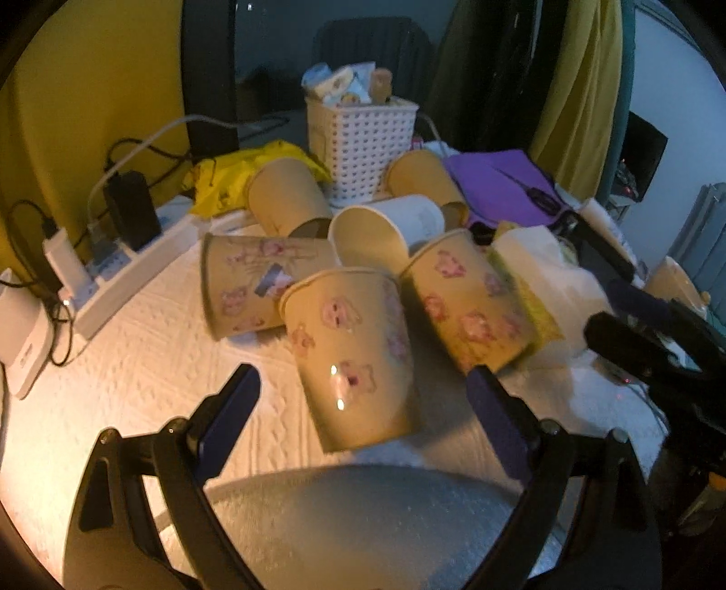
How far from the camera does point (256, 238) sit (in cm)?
16.7

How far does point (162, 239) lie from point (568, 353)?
1.141 ft

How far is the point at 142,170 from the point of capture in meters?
0.191

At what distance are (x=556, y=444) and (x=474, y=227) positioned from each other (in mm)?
241

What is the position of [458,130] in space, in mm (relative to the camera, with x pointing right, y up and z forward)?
(338, 572, 813)

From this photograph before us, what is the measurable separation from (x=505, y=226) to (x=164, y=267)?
323 millimetres

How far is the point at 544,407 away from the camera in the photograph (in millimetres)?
165

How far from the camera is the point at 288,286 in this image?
16.0 centimetres

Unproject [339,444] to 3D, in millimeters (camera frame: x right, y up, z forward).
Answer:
(-10, -66, 110)

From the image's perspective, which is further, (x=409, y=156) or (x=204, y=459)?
(x=409, y=156)

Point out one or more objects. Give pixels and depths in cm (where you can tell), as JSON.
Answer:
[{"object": "white textured cloth", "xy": [113, 363]}, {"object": "patterned paper cup", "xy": [358, 359], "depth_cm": 12.1}]

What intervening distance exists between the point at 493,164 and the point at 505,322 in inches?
12.09

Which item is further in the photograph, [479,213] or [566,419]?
[479,213]

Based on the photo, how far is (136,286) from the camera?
19.7 centimetres

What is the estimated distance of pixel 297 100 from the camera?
1.094 feet

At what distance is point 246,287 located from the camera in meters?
0.149

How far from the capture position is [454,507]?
0.120m

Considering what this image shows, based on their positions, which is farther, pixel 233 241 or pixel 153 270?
pixel 153 270
